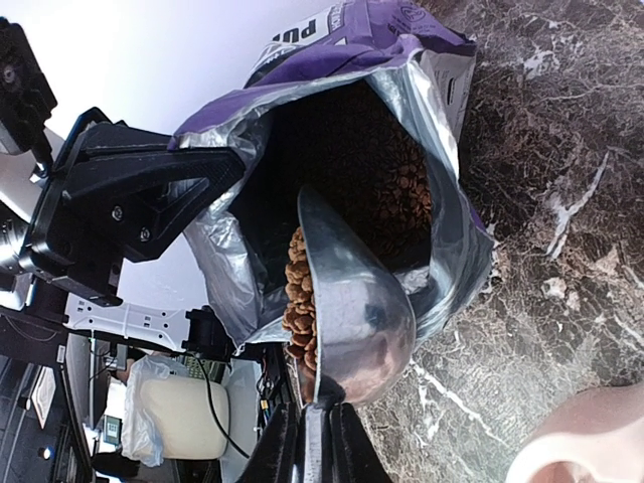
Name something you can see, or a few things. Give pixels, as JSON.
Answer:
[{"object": "bag", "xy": [413, 111]}]

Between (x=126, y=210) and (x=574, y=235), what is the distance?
0.237 meters

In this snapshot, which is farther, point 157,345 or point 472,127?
point 157,345

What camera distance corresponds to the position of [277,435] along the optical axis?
71 mm

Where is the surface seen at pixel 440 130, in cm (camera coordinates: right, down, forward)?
(4.0, -3.5, 9.9)

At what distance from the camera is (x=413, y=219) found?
23.1 centimetres

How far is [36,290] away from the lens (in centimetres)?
38.4

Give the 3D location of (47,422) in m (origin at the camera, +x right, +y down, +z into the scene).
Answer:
(-3.840, 2.609, 3.496)

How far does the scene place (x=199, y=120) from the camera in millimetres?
129

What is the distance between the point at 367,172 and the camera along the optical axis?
29.4 cm

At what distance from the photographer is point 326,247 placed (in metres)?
0.106

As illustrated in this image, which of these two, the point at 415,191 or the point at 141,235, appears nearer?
the point at 141,235

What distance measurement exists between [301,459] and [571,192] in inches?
7.73

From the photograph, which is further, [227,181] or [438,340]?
[438,340]

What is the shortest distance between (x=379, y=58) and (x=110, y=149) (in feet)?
0.401

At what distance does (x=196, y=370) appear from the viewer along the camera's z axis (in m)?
0.866

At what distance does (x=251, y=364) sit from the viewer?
65.6 centimetres

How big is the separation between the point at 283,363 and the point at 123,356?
66.0 cm
